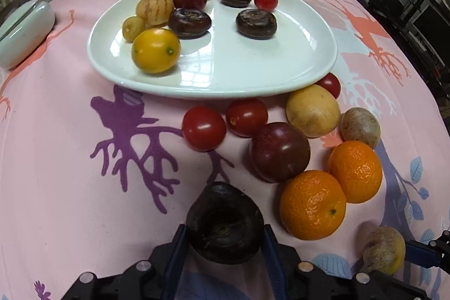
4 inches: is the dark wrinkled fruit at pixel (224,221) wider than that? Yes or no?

No

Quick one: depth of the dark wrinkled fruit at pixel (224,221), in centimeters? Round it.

11 centimeters

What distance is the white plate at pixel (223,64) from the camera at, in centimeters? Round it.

15 centimeters

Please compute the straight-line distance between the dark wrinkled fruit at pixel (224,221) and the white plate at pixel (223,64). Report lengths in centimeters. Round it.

13 centimeters

